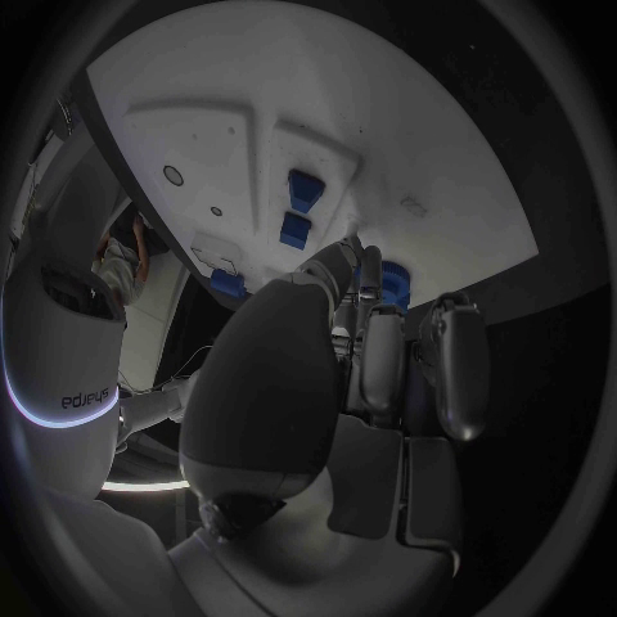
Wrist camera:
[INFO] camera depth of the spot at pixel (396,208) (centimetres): 11
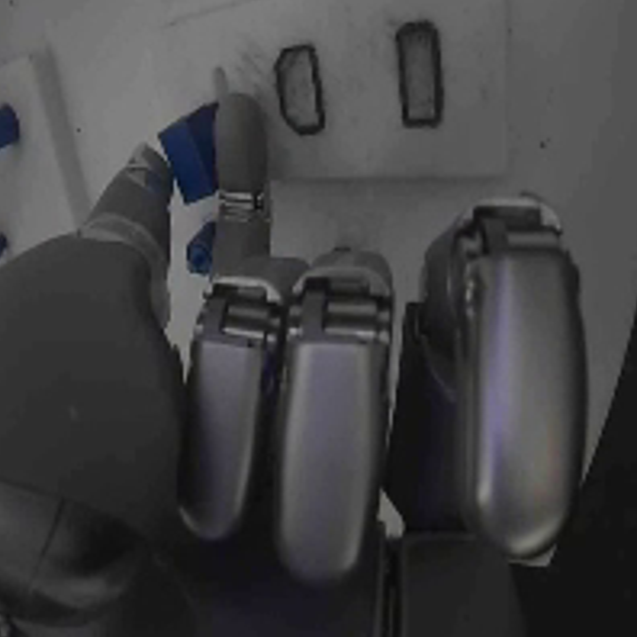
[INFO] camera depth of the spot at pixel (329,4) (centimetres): 11
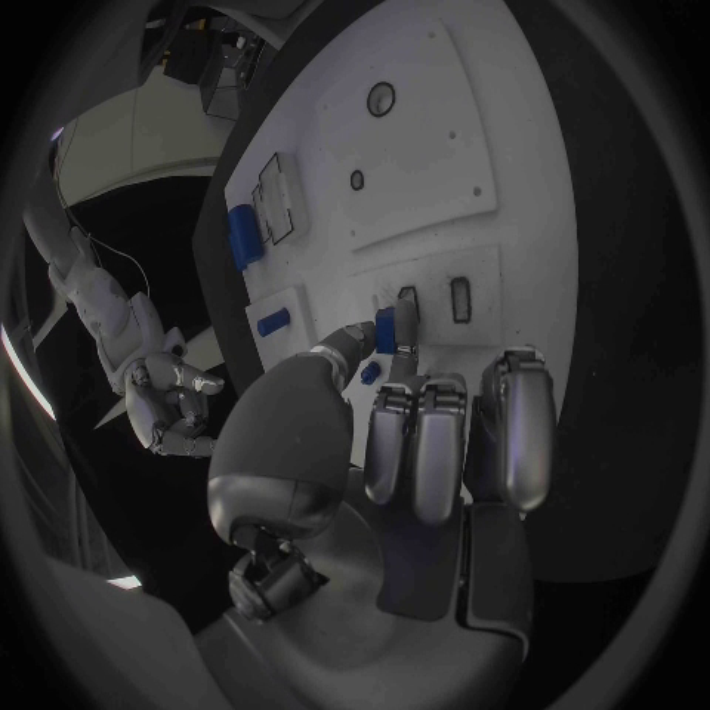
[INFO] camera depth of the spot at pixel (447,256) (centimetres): 11
